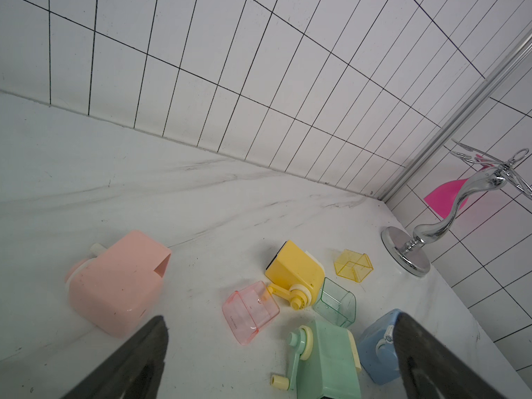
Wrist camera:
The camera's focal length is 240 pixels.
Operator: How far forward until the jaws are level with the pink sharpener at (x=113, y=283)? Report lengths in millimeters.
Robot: 93mm
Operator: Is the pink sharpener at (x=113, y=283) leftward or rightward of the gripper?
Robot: left
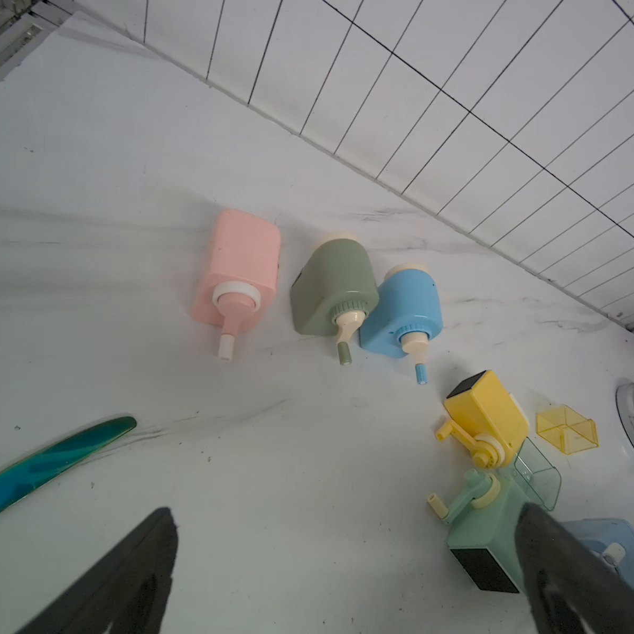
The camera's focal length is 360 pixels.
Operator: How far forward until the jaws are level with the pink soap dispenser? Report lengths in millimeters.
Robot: 175mm
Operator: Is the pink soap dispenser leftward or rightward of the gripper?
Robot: left
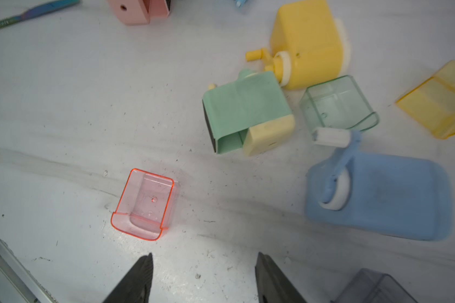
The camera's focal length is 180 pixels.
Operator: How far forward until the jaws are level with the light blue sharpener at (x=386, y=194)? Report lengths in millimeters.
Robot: 40mm
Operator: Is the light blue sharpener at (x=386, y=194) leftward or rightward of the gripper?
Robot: right
